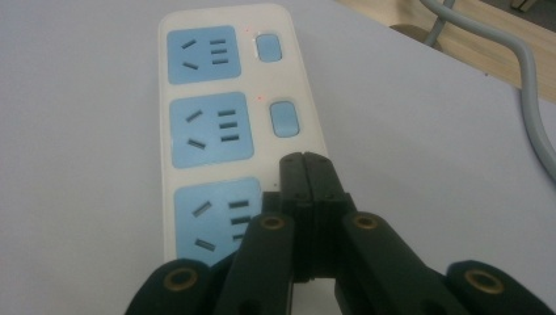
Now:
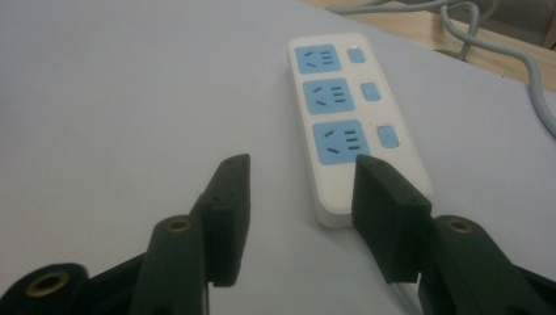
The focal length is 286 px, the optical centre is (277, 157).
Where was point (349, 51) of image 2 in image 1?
[258, 40]
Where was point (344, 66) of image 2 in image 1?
[245, 68]
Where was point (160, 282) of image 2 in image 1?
on the gripper
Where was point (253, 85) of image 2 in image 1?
[115, 91]
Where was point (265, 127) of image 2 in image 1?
[125, 169]
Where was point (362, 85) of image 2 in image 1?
[272, 107]
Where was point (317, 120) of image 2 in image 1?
[186, 179]
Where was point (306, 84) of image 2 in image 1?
[176, 105]
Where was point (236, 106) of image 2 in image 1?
[82, 131]
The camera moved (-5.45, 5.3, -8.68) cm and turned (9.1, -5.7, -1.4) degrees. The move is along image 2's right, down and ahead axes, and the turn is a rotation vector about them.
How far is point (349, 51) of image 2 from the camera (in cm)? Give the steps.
Same point in image 1: (258, 40)
Lens distortion: small
With the camera's turn undone = (258, 40) rotated by (-9.1, 5.7, 1.4) degrees = (289, 90)
Parallax in x = 289 - 349 = -60 px
Pixels from centre = 289 - 277 = 12 px
Depth = (focal length * move right - pixels from centre * move ahead) / parallax = (286 * (-5.45) - 12 * (-8.68)) / (-60) = (-1558.7 - (-104.16)) / (-60) = -1454.54 / (-60) = 24.2 cm
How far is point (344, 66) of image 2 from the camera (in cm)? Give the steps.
Same point in image 1: (245, 68)
Lens distortion: small
With the camera's turn undone = (245, 68) rotated by (-9.1, 5.7, 1.4) degrees = (276, 116)
Parallax in x = 276 - 344 = -68 px
Pixels from centre = 276 - 277 = -1 px
Depth = (focal length * move right - pixels from centre * move ahead) / parallax = (286 * (-5.45) - (-1) * (-8.68)) / (-68) = (-1558.7 - 8.68) / (-68) = -1567.38 / (-68) = 23.0 cm
